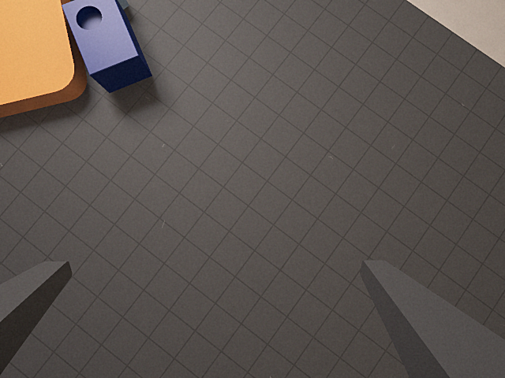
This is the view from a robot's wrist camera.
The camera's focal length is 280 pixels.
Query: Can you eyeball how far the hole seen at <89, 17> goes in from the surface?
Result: Approximately 0.7 centimetres.
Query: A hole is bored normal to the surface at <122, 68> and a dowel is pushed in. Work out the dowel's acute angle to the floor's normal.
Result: Approximately 90°.
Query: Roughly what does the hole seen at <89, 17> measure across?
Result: Approximately 2.1 centimetres.
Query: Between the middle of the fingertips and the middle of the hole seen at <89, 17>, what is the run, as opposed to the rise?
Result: Approximately 21.7 centimetres.
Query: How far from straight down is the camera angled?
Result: Approximately 6°.
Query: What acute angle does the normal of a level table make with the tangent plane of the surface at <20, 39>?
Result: Approximately 90°.
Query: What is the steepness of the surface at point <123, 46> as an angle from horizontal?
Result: Approximately 0°.
